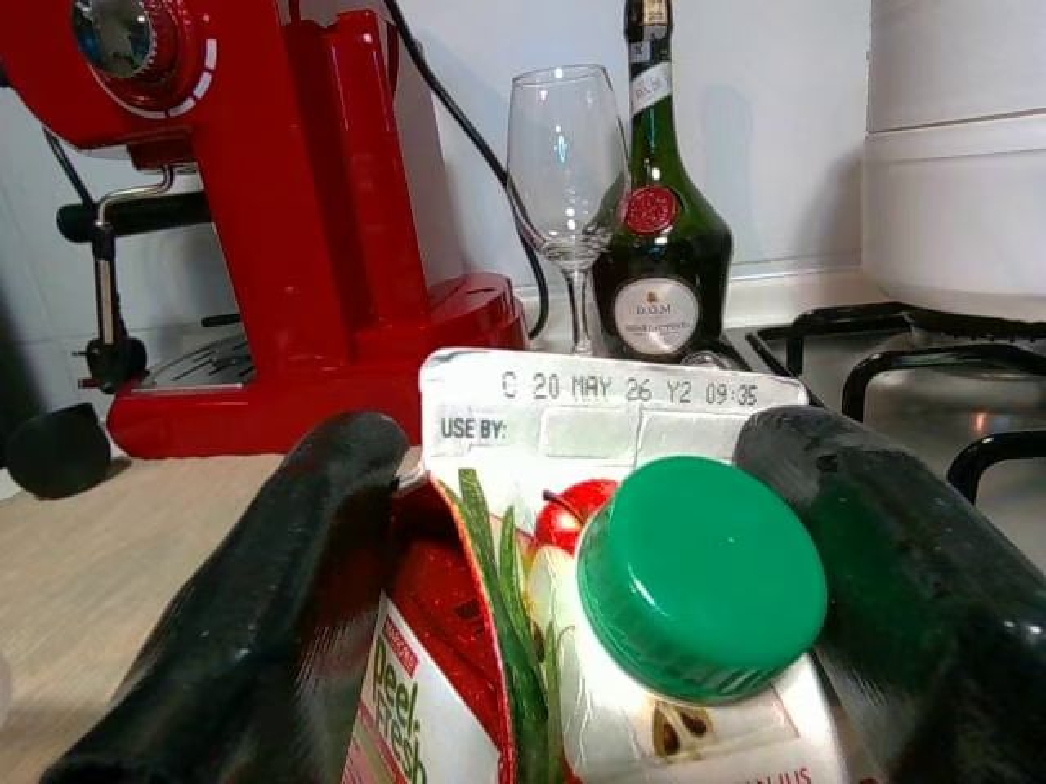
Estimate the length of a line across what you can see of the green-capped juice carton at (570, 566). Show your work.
True span ≈ 5.2 cm
Edges: (396, 566), (821, 566)
Span in pixels = 821 - 396 = 425 px
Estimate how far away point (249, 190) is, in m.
0.349
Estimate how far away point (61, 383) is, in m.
0.632
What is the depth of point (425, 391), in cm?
9.3
